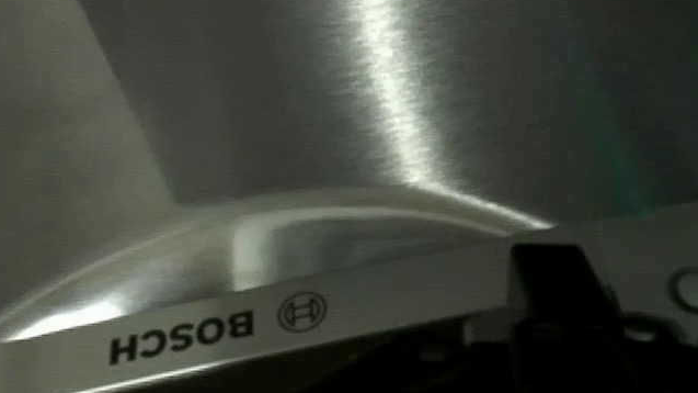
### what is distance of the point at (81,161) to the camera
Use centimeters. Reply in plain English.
The distance from the camera to the point at (81,161) is 27.4 centimeters.

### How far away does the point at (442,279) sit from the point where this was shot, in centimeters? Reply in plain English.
In camera coordinates, the point at (442,279) has a depth of 18.6 centimeters.

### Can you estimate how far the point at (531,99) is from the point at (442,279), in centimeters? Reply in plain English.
The point at (442,279) and the point at (531,99) are 9.3 centimeters apart.

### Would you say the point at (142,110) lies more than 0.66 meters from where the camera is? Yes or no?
No

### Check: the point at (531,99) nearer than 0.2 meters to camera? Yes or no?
No

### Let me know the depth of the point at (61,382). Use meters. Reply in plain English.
The distance from the camera to the point at (61,382) is 0.185 meters.

